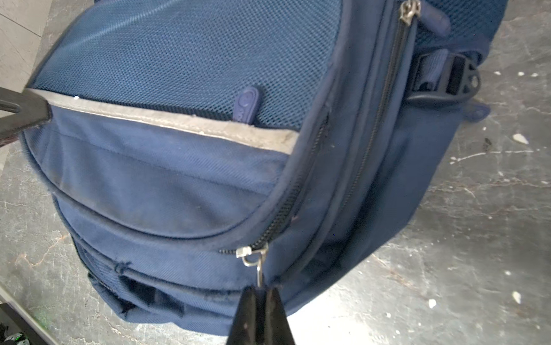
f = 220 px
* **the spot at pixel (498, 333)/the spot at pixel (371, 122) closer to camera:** the spot at pixel (371, 122)
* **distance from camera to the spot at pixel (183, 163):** 10.2 cm
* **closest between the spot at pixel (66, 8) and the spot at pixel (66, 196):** the spot at pixel (66, 196)
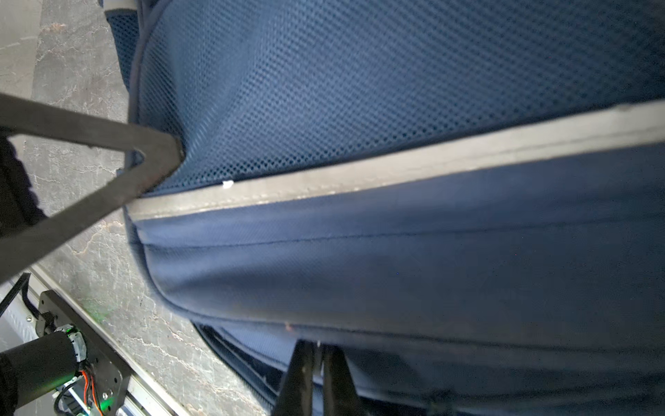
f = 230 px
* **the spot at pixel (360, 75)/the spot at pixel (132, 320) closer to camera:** the spot at pixel (360, 75)
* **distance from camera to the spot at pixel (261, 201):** 7.8 cm
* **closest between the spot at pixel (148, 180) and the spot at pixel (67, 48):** the spot at pixel (148, 180)
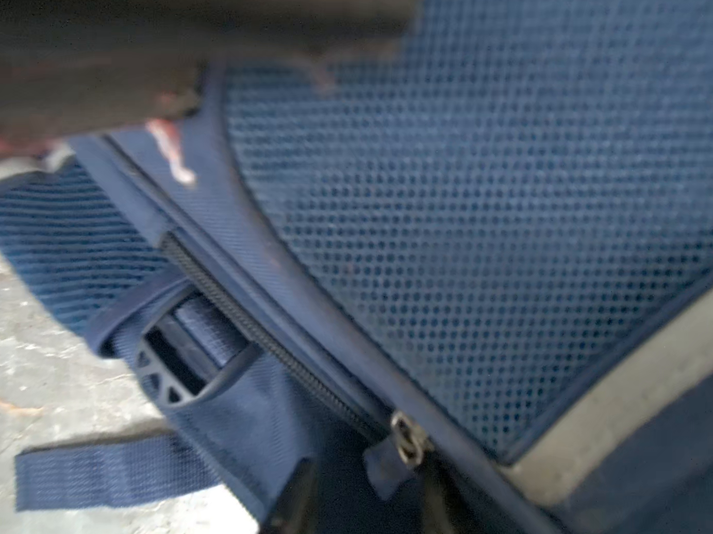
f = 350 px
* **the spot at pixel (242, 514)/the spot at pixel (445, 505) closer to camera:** the spot at pixel (445, 505)
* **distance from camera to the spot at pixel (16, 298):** 19.1 cm
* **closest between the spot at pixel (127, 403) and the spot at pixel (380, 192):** the spot at pixel (380, 192)
